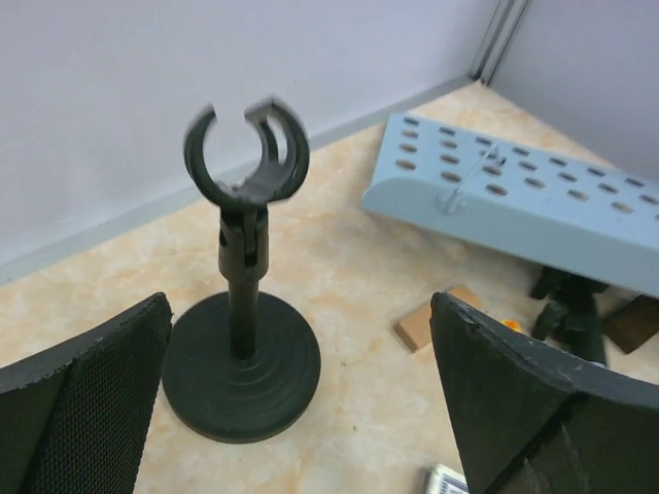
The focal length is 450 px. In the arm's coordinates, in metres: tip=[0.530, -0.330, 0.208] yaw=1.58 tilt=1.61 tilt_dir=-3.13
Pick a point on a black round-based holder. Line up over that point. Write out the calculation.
Black round-based holder: pixel (243, 352)
Spot straight below the gripper: (274, 468)
Error right in the image ≈ -0.025 m
Error up in the image ≈ 0.062 m
Image right, in the arm's axes = (cos(yaw), sin(yaw)) = (cos(1.58), sin(1.58)) = (-0.009, 1.000)
Image up, in the arm's axes = (-sin(yaw), cos(yaw)) = (-1.000, -0.009)
Move = error right × image right + error up × image up = -0.025 × (-0.009, 1.000) + 0.062 × (-1.000, -0.009) = (-0.062, -0.026) m
Goal = tip + move = (0.530, -0.330) + (-0.062, -0.026) = (0.468, -0.356) m
Distance to move = √((-0.062)² + (-0.026)²) = 0.067 m
Lined up already (within 0.02 m)? 0.067 ≥ 0.02, so no
